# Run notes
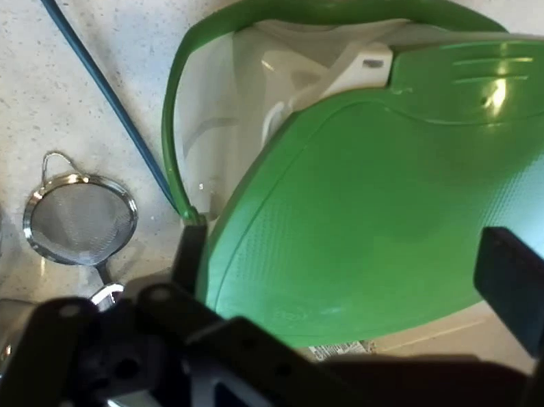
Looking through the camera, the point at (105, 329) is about 10.9cm away.
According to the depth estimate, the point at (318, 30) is 34.1cm from the camera.
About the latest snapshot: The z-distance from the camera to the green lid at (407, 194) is 25.7cm.
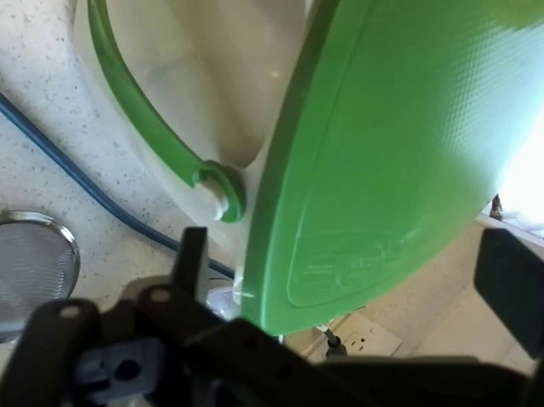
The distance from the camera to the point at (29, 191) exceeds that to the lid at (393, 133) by 14.3cm.
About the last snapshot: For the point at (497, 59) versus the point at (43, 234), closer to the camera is the point at (497, 59).
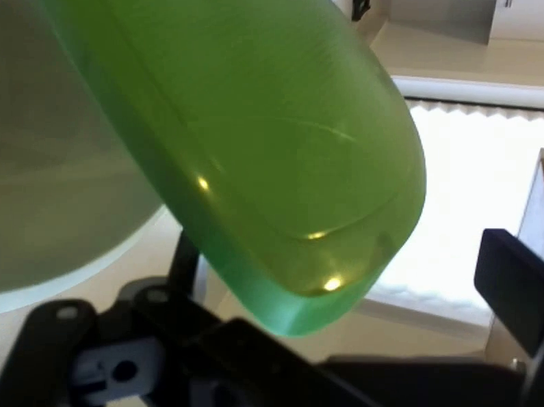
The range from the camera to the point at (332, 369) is 9.5cm.
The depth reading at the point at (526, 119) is 153.2cm.
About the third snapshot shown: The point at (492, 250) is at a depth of 15.3cm.
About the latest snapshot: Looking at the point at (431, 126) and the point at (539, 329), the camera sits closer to the point at (539, 329).
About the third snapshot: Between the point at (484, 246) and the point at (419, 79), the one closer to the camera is the point at (484, 246).
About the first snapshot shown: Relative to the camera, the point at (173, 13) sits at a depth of 39.0cm.
